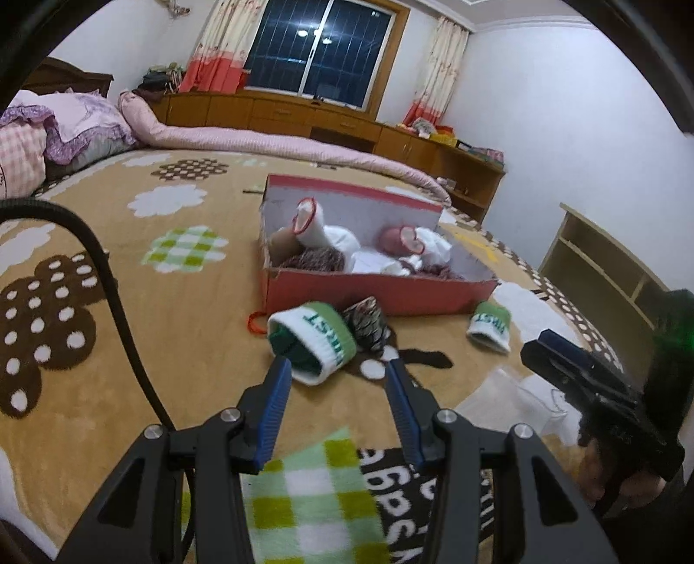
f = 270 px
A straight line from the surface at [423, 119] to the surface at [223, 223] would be 2596 mm long.
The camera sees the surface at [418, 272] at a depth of 300 mm.
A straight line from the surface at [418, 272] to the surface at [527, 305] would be 264 mm long.
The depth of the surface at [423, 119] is 2088 mm.
